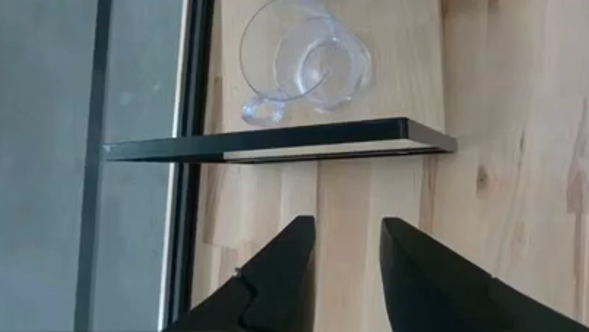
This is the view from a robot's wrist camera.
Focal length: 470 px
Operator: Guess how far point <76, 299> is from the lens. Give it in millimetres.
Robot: ~1825 mm.
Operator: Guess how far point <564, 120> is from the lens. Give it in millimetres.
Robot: ~352 mm.
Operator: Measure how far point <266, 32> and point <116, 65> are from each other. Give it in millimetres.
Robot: ~1518 mm.
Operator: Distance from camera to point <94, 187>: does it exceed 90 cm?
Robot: Yes.
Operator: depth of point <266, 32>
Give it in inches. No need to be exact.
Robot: ~16 in.
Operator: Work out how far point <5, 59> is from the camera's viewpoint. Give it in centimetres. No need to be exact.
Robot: ~207 cm.
